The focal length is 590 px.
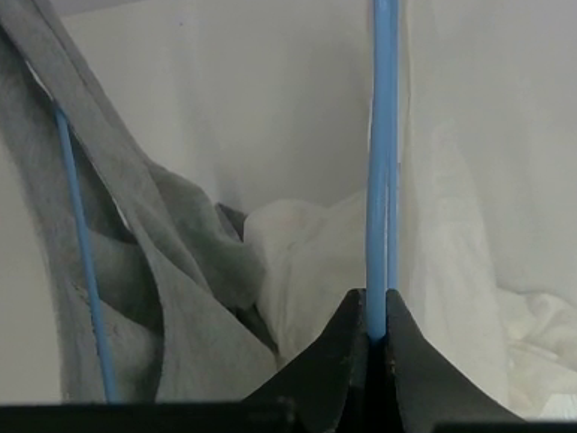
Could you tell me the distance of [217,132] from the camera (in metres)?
0.57

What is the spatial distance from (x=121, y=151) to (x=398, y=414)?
0.27 metres

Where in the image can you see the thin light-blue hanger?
(381, 94)

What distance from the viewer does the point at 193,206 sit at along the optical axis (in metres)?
0.40

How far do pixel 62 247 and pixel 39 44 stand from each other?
8.2 centimetres

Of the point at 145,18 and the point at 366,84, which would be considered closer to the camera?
the point at 366,84

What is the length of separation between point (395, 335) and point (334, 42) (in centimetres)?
51.0

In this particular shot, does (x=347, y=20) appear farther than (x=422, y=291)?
Yes

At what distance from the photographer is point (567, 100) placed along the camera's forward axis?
531mm

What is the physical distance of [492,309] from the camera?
43.2 cm

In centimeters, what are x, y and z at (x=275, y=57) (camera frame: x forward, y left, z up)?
(58.3, 1.1, 15.6)

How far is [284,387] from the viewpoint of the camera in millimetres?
86

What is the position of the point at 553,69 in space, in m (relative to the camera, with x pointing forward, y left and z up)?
(0.540, -0.257, 0.144)

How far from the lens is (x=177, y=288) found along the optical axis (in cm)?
33.0

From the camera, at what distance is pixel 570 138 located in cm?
52.2

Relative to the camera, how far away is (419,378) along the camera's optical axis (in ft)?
0.28

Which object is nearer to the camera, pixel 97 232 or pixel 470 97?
pixel 97 232

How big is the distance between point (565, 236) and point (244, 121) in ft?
1.05
